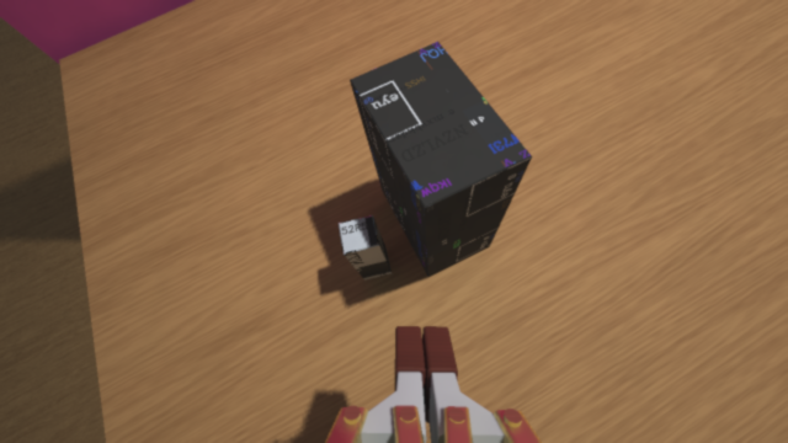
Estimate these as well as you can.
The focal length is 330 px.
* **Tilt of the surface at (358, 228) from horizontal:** 0 degrees
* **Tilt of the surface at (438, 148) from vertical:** 90 degrees
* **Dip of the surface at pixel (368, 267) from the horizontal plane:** 90 degrees
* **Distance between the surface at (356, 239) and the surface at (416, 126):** 0.089 meters
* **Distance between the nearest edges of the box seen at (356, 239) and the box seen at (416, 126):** 0.022 meters
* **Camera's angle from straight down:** 24 degrees
